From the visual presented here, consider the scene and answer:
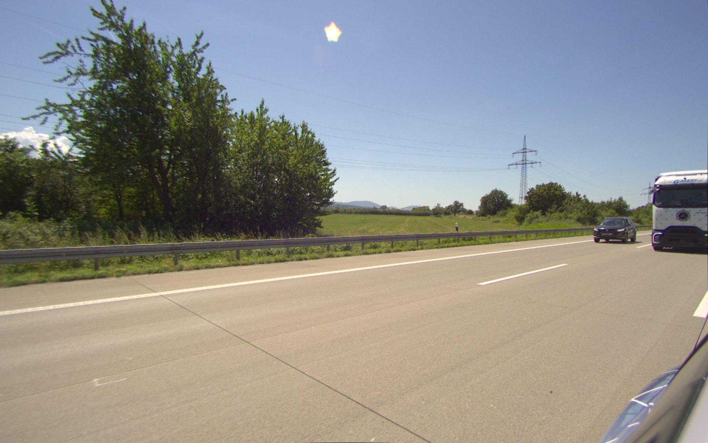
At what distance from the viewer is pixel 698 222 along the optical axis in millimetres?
16974

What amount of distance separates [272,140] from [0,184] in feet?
43.1

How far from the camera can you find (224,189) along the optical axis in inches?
832

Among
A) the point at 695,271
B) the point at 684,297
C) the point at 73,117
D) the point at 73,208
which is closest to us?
the point at 684,297

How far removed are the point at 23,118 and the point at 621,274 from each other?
82.9ft

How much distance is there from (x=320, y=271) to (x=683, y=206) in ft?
59.8

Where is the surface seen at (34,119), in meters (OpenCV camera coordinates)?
(-15.61, -4.69, 18.16)

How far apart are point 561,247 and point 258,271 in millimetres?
15416

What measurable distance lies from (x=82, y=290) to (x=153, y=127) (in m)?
13.9

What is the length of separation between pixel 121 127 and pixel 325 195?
12.9 metres

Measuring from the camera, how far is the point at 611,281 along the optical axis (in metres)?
8.64

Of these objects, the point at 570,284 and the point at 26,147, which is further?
the point at 26,147

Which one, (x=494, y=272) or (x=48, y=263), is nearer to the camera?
(x=494, y=272)

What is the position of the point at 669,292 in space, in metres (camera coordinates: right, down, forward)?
(6.40, 1.45, 7.32)

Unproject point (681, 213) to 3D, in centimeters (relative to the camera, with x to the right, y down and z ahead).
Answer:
(1581, -16, 1743)

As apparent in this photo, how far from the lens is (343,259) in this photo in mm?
13177

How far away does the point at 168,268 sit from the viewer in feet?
34.3

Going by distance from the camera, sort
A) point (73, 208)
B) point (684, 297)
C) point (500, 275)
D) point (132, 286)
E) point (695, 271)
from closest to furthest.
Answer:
point (684, 297)
point (132, 286)
point (500, 275)
point (695, 271)
point (73, 208)

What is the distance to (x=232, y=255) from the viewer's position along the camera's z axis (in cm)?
1240

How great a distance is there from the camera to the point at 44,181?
18856mm

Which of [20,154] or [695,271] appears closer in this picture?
[695,271]

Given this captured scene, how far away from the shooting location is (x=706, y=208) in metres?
16.8

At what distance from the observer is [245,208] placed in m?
20.1
